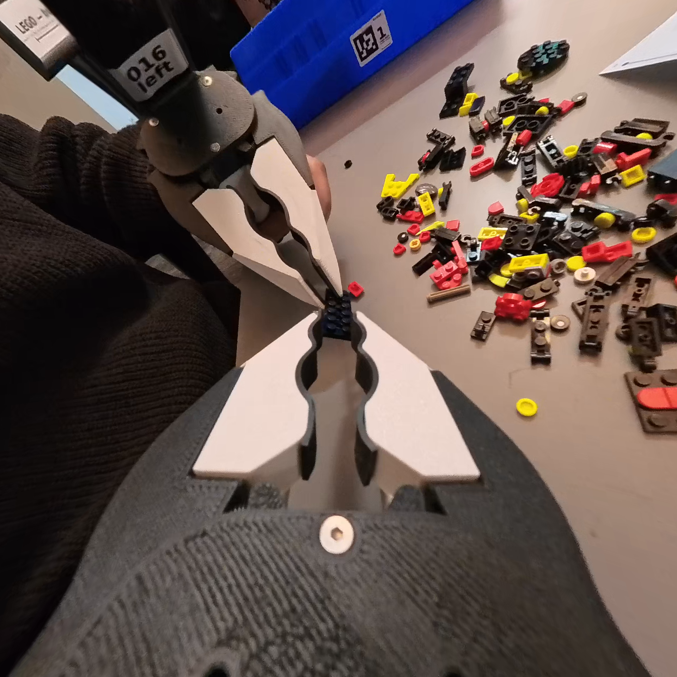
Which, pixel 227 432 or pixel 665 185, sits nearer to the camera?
pixel 227 432

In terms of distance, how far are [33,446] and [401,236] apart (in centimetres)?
26.8

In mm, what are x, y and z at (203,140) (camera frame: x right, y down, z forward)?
(-80, -118, 168)

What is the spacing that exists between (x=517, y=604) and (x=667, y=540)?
0.11m

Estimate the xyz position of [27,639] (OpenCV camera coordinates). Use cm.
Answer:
(-16.1, 15.6, 14.7)

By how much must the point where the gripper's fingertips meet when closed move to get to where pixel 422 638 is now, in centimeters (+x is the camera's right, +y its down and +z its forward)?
(1.2, 5.6, -11.3)

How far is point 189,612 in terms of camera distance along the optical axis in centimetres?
4.1

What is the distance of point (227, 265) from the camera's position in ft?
1.16

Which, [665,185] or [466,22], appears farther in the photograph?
[466,22]

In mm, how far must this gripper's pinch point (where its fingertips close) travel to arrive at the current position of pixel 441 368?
68

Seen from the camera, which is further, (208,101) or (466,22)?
(466,22)

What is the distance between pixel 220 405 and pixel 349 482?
11.1cm

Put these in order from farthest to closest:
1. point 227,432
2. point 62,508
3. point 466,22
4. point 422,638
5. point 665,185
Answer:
point 466,22, point 62,508, point 665,185, point 227,432, point 422,638

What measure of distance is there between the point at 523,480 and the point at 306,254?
0.803ft

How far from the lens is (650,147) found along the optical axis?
0.482 ft

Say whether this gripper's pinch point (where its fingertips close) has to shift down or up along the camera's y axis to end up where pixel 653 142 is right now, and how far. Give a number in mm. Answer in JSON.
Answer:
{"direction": "up", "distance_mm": 87}

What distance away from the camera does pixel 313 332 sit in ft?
0.39

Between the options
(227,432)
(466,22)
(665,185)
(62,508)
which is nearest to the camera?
(227,432)

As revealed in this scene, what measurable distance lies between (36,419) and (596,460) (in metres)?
0.29

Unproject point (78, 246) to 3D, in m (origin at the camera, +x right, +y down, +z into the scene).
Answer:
(-0.205, -0.073, 0.223)

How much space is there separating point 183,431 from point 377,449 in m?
0.05

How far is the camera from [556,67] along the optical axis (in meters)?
0.21

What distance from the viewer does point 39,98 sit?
2.59 m

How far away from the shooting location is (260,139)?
0.17 metres

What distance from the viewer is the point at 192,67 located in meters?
0.17

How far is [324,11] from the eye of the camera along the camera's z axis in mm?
285

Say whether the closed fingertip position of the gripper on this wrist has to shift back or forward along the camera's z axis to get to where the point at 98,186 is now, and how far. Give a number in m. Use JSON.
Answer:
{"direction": "forward", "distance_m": 0.139}
